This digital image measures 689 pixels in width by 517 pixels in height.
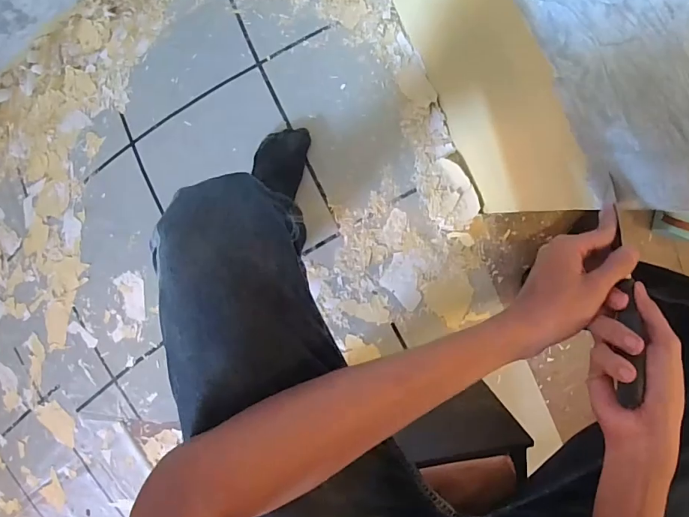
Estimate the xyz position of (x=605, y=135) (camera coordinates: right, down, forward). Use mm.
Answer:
(213, -115, 341)

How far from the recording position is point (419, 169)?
81.4cm

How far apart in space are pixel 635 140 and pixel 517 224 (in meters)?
0.527

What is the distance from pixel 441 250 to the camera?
0.826m

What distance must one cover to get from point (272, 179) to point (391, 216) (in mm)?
222

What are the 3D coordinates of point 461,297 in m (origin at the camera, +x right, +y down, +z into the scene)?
(0.213, 0.071, 0.825)

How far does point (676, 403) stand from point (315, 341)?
10.21 inches

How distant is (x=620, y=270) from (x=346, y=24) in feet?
2.267

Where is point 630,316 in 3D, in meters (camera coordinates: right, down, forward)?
(0.208, 0.037, 0.291)

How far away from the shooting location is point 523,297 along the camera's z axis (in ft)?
1.015

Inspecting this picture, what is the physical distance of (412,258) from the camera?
2.715ft

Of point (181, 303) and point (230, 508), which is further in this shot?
point (181, 303)

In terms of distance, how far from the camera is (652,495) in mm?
243

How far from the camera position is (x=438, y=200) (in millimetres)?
817

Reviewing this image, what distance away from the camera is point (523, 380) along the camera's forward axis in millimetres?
816

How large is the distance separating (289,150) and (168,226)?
527mm

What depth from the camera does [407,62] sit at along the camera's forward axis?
78.9 cm

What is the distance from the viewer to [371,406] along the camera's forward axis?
0.940 ft

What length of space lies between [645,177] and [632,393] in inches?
6.94
